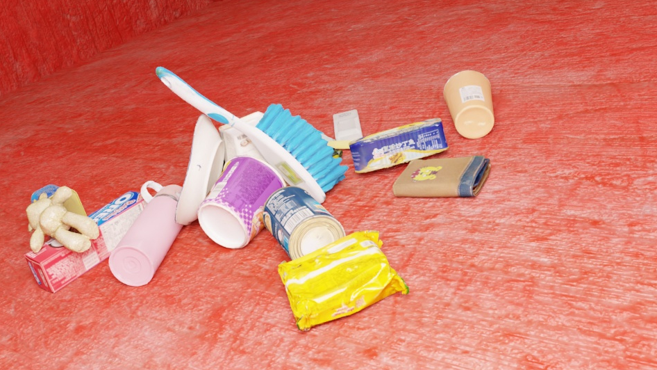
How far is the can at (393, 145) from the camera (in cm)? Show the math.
Endpoints: (352, 158), (444, 132)
Physical size ≈ 14.5 cm
Apparent size = √((444 − 352)² + (158 − 132)²) = 96 px
Focal length ≈ 640 px
Distance from the camera = focal length × physical size ÷ apparent size = 640 × 14.5 ÷ 96 = 96.7 cm
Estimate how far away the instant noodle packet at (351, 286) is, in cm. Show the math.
Endpoints: (288, 298), (388, 260)
Physical size ≈ 12.0 cm
Apparent size = √((388 − 288)² + (298 − 260)²) = 107 px
Distance from the camera = focal length × physical size ÷ apparent size = 640 × 12.0 ÷ 107 = 71.8 cm
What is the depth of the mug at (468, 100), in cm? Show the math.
Endpoints: (468, 70), (469, 138)
Physical size ≈ 11.2 cm
Apparent size = √((469 − 468)² + (138 − 70)²) = 68 px
Distance from the camera = focal length × physical size ÷ apparent size = 640 × 11.2 ÷ 68 = 105.4 cm
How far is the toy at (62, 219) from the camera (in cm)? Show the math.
Endpoints: (28, 227), (98, 227)
Physical size ≈ 10.4 cm
Apparent size = 98 − 28 = 70 px
Distance from the camera = focal length × physical size ÷ apparent size = 640 × 10.4 ÷ 70 = 95.1 cm
